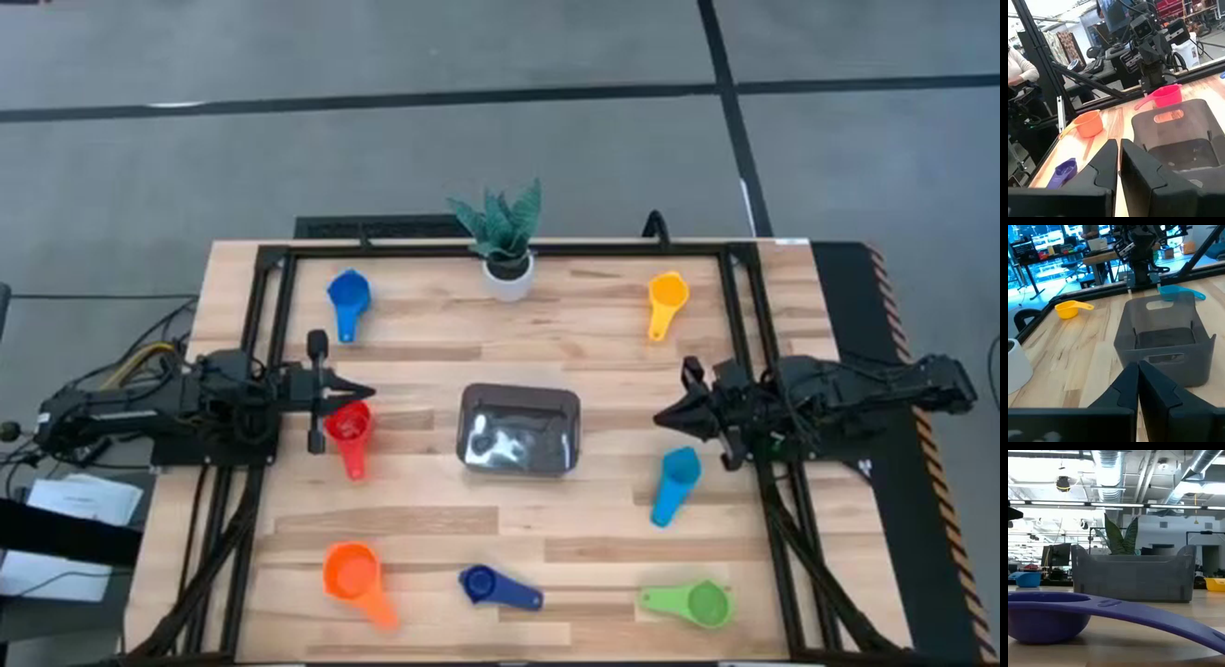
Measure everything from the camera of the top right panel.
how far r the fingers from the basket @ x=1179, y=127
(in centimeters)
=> 30.5 cm
